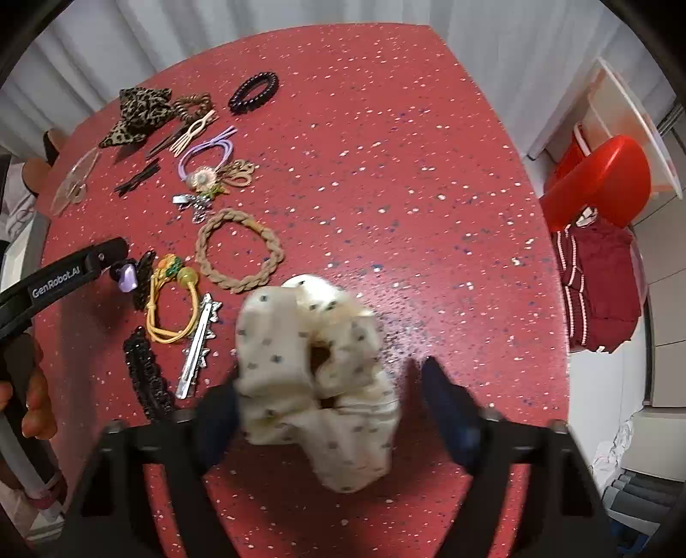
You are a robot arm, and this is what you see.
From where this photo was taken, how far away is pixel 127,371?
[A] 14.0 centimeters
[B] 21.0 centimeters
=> A
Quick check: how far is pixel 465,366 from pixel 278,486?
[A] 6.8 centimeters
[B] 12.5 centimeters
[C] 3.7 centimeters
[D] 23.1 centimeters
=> B
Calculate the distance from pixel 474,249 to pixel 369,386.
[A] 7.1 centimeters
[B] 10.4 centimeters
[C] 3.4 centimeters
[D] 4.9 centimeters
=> B
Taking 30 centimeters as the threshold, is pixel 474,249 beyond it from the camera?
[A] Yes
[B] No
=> B
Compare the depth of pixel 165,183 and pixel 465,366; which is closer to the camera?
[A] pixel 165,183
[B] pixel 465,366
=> B
